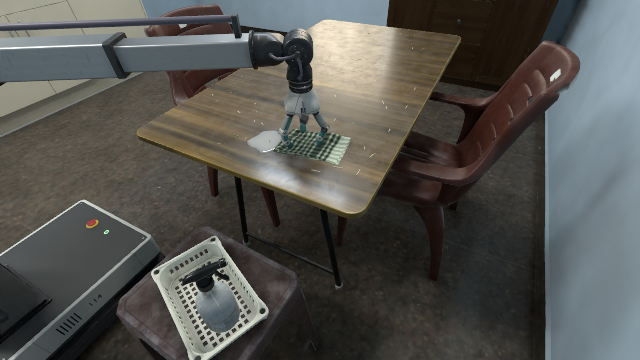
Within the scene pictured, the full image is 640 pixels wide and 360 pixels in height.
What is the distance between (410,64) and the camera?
4.142ft

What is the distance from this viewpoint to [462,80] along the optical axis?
2698 millimetres

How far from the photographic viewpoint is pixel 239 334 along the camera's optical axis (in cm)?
68.7

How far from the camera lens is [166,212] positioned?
5.601ft

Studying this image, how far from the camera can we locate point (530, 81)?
3.397 ft

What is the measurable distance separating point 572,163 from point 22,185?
120.54 inches

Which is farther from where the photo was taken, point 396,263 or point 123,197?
point 123,197

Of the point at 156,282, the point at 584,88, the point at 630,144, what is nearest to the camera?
the point at 156,282

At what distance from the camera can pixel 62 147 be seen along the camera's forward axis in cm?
219.8

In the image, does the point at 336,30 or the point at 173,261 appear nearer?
the point at 173,261

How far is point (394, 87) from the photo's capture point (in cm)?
111.5

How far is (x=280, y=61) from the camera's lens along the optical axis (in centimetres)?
68.7

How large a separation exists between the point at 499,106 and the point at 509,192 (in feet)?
2.557

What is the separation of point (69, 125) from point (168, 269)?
2330 mm

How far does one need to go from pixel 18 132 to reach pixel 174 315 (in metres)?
2.662

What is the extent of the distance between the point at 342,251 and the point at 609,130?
117.4cm

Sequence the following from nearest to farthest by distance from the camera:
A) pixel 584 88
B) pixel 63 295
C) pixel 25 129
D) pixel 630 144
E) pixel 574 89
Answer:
pixel 630 144
pixel 63 295
pixel 584 88
pixel 574 89
pixel 25 129

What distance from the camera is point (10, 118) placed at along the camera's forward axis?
2.338m

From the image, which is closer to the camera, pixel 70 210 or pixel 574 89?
pixel 70 210

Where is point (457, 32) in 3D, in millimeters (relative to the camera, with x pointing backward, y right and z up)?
(-2464, 1106, 1187)

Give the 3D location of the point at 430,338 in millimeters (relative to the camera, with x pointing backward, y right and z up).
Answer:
(-1185, 428, -613)

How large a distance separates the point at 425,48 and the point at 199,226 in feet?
4.658

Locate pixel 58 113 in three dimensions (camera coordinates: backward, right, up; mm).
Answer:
(-2564, -2189, 557)
